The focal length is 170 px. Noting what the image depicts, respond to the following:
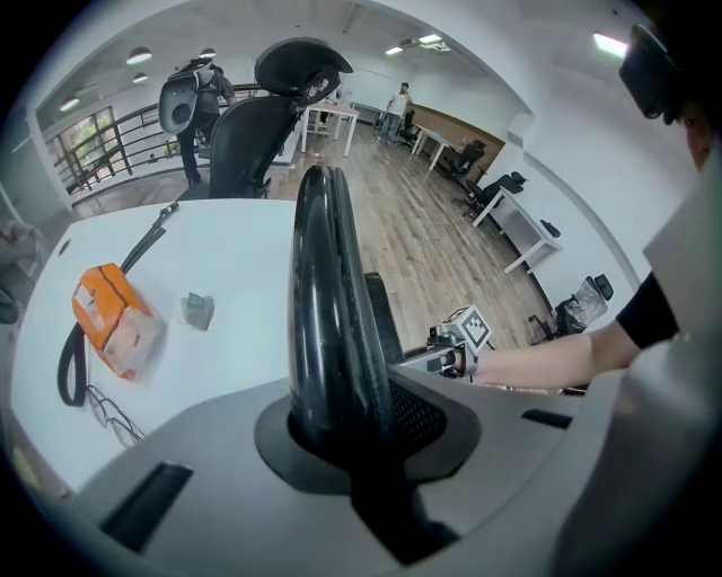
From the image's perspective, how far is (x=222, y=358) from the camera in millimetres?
169

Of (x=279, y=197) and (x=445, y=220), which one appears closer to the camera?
(x=279, y=197)

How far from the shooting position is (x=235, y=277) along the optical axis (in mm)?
230

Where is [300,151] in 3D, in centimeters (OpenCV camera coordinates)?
(-95.3, -212.1, 216.6)

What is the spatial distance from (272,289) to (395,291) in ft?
3.610

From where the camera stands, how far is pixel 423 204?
217.7 cm

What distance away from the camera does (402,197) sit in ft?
6.897

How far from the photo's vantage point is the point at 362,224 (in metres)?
1.565

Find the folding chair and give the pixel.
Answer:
[251,138]

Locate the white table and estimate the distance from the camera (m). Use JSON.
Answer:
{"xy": [214, 258], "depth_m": 0.236}

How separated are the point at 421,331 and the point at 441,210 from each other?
1.978 metres

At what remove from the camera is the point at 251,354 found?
0.600 ft

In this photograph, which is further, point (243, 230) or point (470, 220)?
point (470, 220)

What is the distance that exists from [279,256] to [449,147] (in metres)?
4.458

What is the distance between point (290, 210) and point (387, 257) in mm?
1154

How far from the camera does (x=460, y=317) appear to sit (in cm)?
26.8

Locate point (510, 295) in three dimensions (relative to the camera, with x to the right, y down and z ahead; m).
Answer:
(1.801, 0.104, 1.690)

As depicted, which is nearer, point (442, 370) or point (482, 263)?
point (442, 370)

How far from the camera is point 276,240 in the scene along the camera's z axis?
0.948 ft
